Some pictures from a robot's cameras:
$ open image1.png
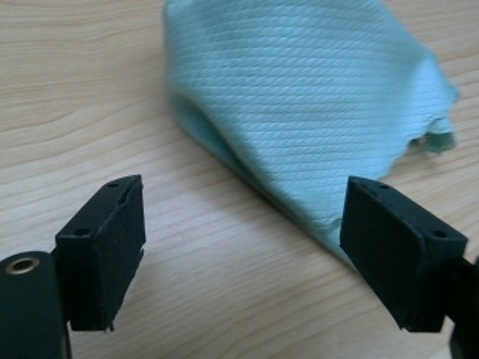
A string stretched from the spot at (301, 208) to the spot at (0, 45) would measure 16 centimeters.
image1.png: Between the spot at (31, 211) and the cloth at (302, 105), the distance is 10 centimeters.
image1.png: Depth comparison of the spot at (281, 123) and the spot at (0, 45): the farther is the spot at (0, 45).
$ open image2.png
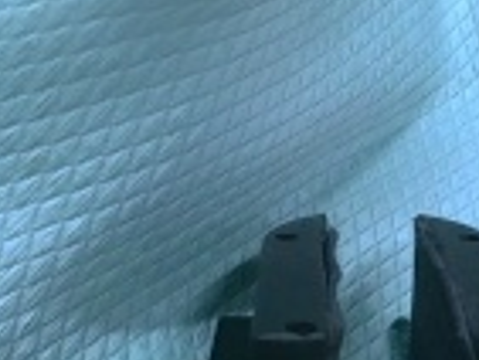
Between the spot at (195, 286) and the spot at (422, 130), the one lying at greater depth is the spot at (422, 130).
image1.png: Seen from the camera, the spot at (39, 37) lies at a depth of 16 centimeters.
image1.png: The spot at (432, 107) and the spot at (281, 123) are 7 centimeters apart.
